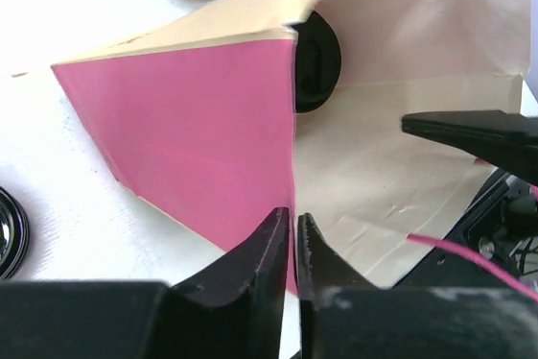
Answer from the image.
Would moving the gripper 2 centimeters in its pointing direction leave it still before the paper bag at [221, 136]?
a: Yes
b: No
b: No
The paper bag right of the gripper?
a: No
b: Yes
a: No
